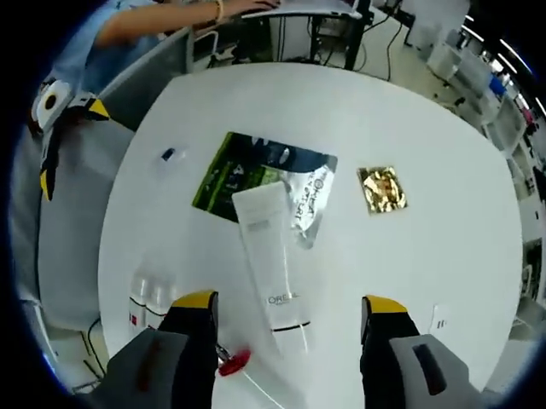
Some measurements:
The camera is separated from the spot at pixel column 310, row 122 by 0.24 m.
Seen from the camera, the spot at pixel column 365, row 158 lies at a depth of 0.22 m.
Straight-line distance, the spot at pixel column 170, row 171 to the spot at pixel column 310, row 122: 0.22 m.
The distance separating the spot at pixel column 413, row 318 and the spot at pixel column 413, row 229 is roughly 0.12 m.
The scene depth at the spot at pixel column 359, row 296 is 0.18 m.
The straight-line distance between the spot at pixel column 365, row 158 and the spot at pixel column 359, row 296 is 0.18 m.
